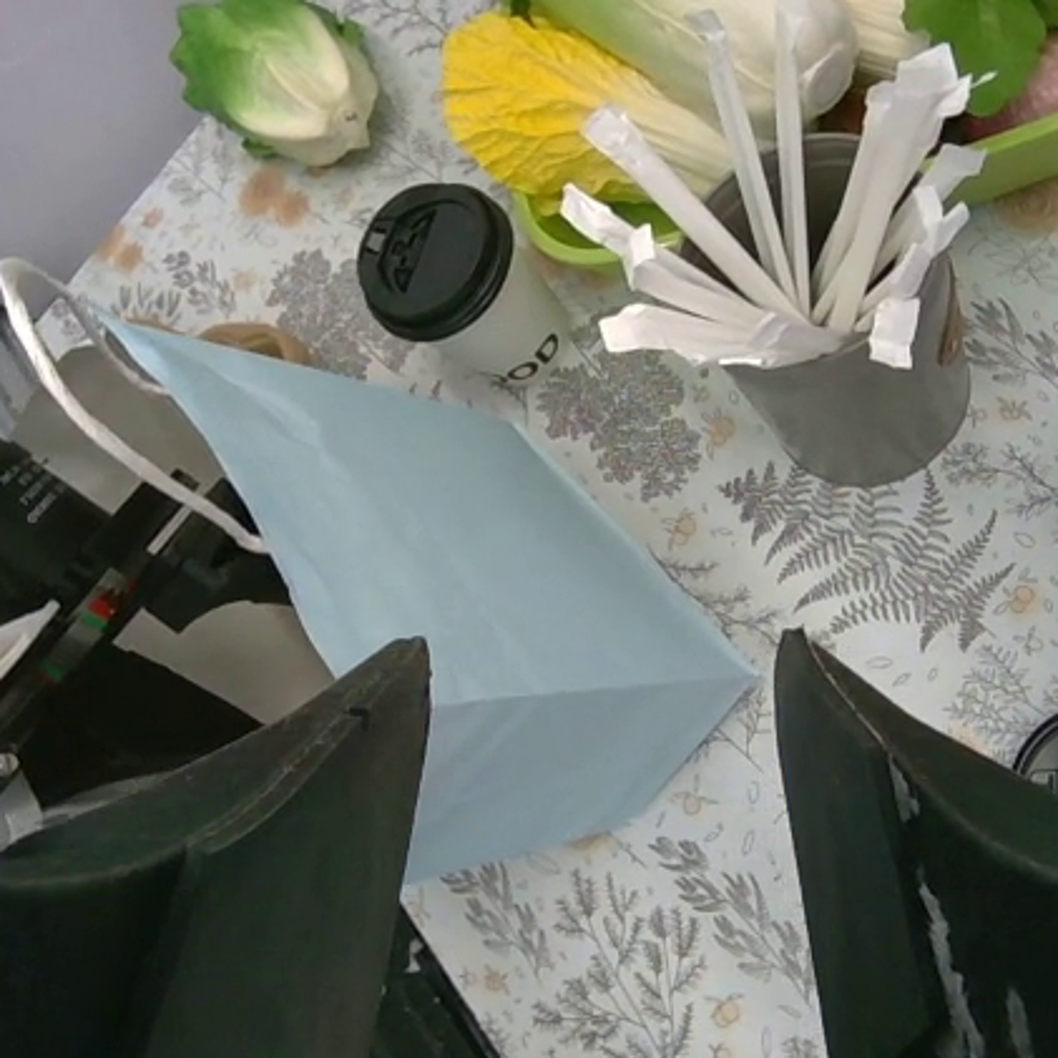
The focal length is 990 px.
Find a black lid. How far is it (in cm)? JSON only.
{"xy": [441, 245], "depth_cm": 51.8}
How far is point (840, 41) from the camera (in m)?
0.439
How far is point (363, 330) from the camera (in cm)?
68.7
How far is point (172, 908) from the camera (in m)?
0.063
